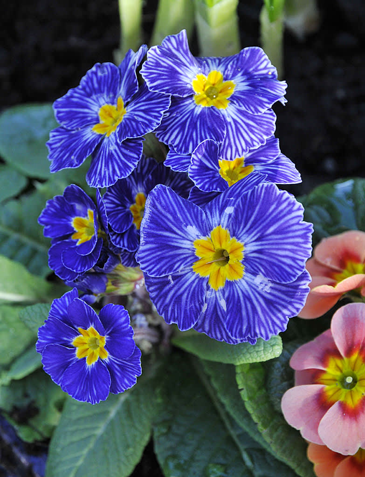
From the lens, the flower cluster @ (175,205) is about 7.6 inches away.
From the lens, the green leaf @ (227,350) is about 8.5 inches away.
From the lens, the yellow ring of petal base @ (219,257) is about 7.8 inches away.
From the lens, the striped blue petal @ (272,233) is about 7.4 inches away.
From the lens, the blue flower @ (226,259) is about 7.9 inches away.
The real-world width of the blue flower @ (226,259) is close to 1.5 inches.
